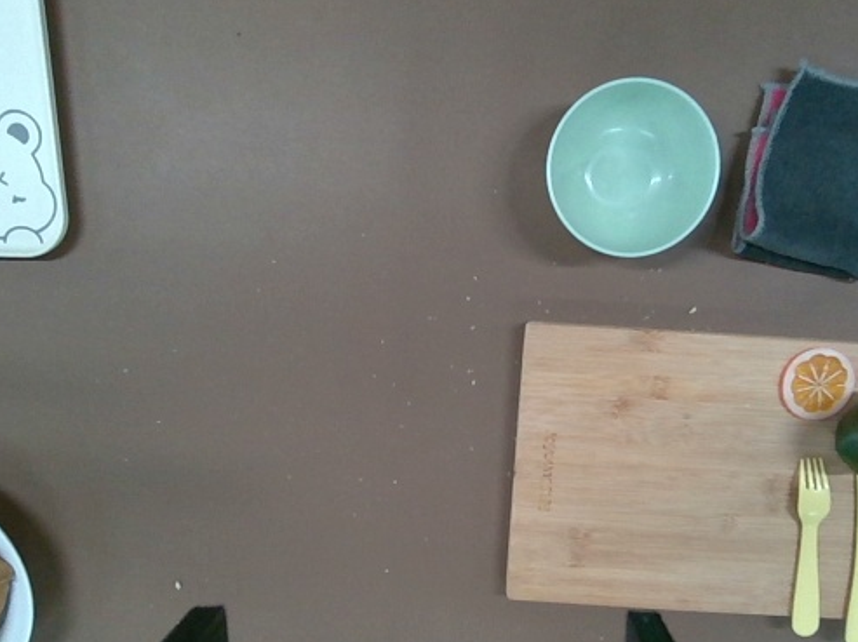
Is the cutting board located at column 660, row 448 at a distance of less than 20 centimeters from the tips of the gripper fingers?
no
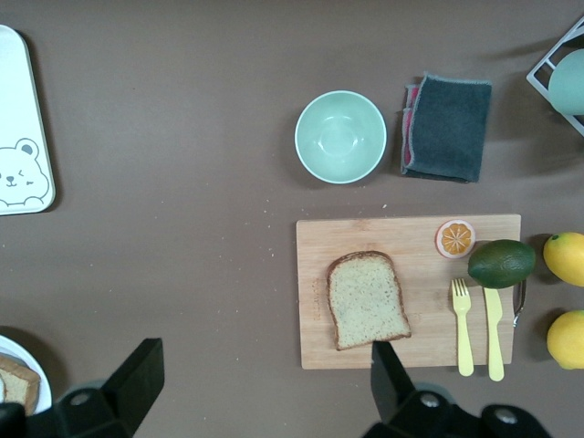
Is the cutting board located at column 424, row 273 at a distance of less than 80 centimeters from the tips of the gripper fingers?
yes
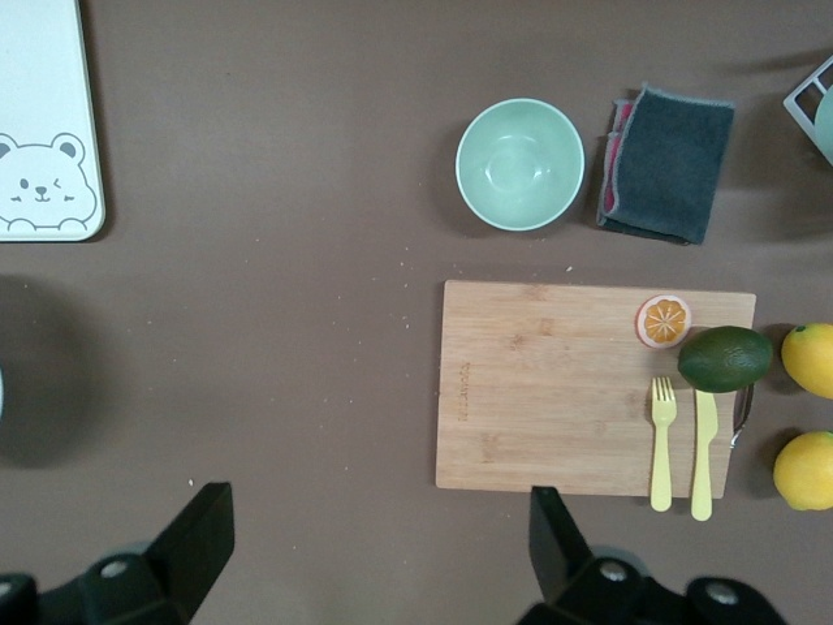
Is the cutting board located at column 548, row 370 at a distance of less than 20 centimeters from the tips of the gripper fingers?
no
